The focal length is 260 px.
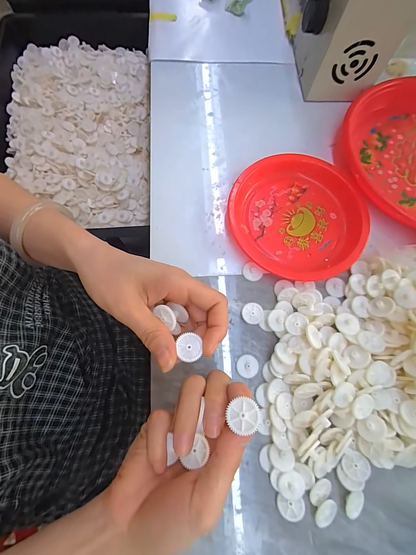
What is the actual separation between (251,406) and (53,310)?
221 millimetres

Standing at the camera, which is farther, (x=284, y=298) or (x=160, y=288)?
(x=284, y=298)

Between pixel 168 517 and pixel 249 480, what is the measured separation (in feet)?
0.309

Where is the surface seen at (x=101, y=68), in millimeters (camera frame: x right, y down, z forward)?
(-215, -422, 529)

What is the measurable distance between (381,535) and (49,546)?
0.261 m

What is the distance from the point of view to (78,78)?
1.715ft

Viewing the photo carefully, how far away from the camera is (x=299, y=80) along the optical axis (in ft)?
1.196

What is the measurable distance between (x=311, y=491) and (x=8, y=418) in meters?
0.259

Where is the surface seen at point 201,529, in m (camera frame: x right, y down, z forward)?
(-0.004, 0.146, 0.151)

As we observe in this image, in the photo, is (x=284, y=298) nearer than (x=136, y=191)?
Yes

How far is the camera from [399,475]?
0.232 m

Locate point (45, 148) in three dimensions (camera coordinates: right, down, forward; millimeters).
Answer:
(-284, -224, 456)

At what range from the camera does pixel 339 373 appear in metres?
0.227

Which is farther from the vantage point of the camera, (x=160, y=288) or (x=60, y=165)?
(x=60, y=165)

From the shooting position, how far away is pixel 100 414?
12.42 inches

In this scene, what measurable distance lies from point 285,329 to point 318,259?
0.090m

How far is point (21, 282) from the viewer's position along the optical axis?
0.241 meters

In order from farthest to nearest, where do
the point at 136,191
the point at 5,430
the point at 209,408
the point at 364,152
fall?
the point at 136,191
the point at 364,152
the point at 5,430
the point at 209,408

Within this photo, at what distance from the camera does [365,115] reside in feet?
1.074

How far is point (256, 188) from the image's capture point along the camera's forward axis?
12.20 inches

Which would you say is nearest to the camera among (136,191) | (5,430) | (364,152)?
(5,430)

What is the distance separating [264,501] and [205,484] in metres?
0.102

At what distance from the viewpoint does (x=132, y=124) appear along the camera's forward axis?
1.609ft
